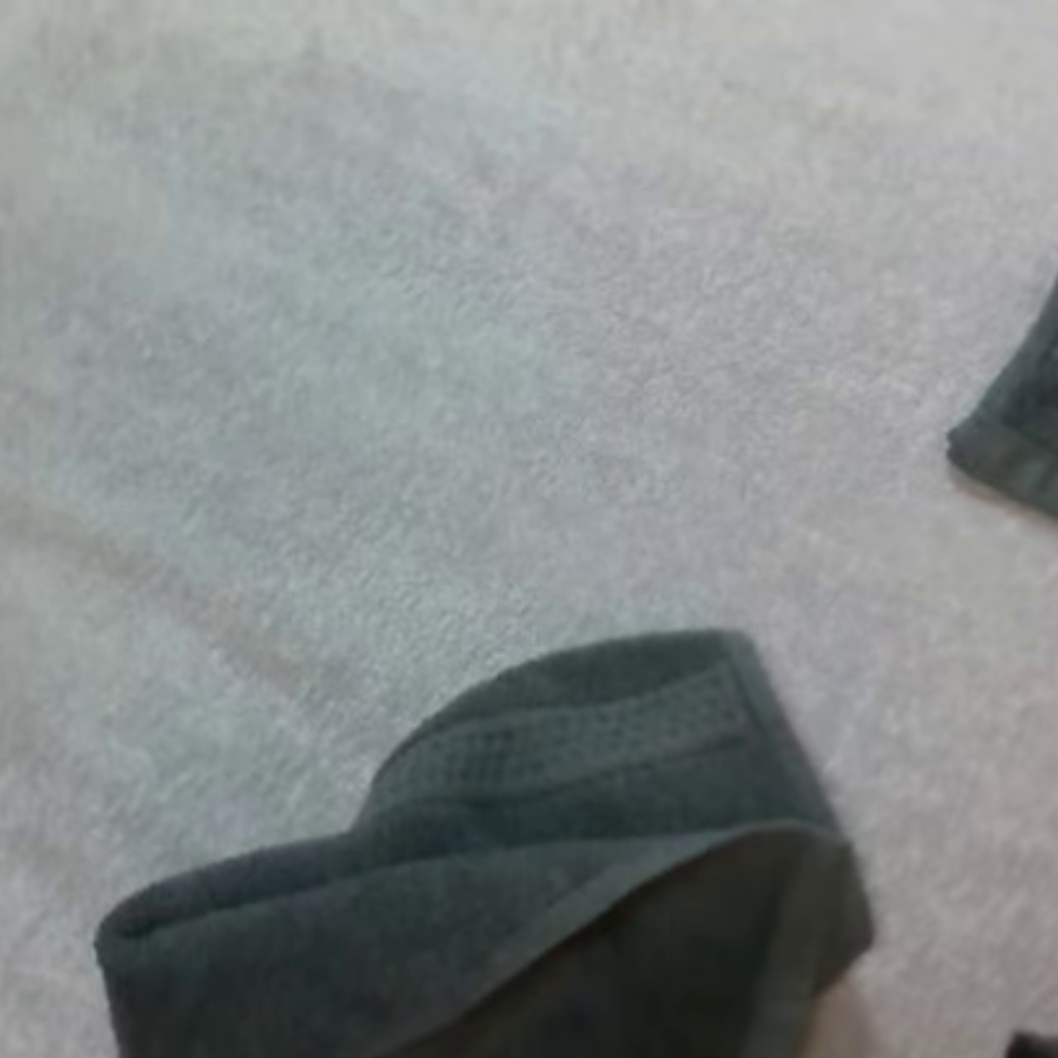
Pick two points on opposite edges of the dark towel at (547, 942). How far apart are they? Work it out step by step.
Physical size ≈ 23.0 cm
Endpoints: (97, 942), (866, 942)
Size in pixels = 866 − 97 = 769 px
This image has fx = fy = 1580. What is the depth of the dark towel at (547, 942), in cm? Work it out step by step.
Distance = focal length × physical size / size in pixels = 1580 × 23.0 / 769 = 47.3 cm
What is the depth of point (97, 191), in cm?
65.6
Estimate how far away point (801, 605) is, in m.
0.521
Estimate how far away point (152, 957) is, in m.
0.480
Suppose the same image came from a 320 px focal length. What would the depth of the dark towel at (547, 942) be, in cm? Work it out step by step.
Distance = focal length × physical size / size in pixels = 320 × 23.0 / 769 = 9.6 cm
